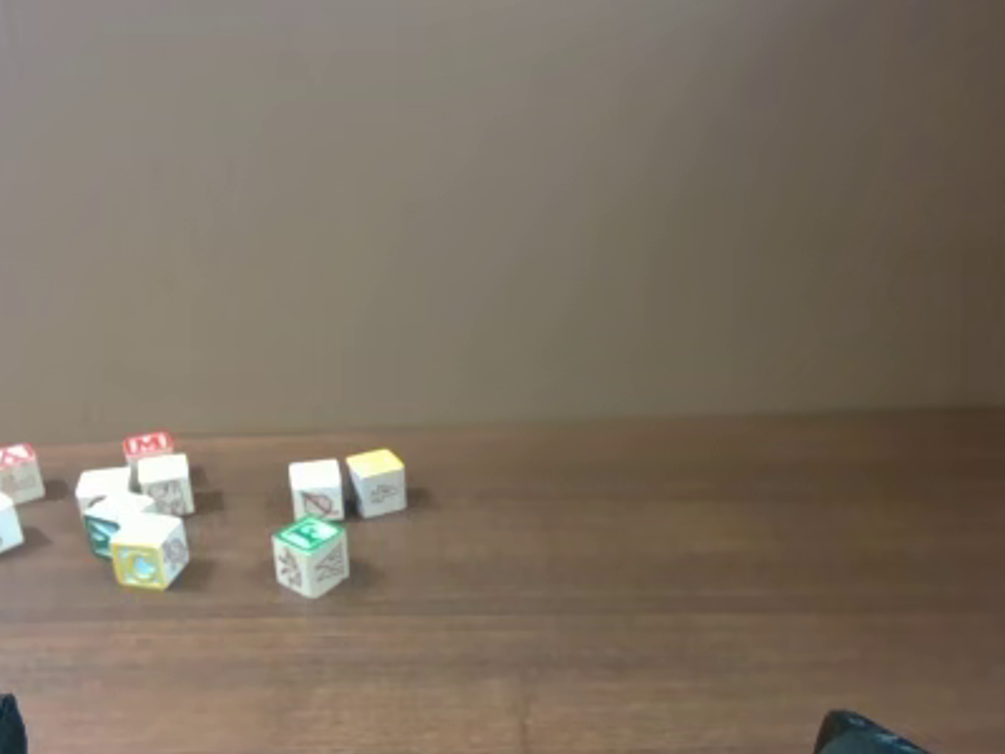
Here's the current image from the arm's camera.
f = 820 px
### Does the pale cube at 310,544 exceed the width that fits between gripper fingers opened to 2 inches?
no

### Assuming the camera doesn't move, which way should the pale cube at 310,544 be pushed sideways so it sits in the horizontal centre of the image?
right

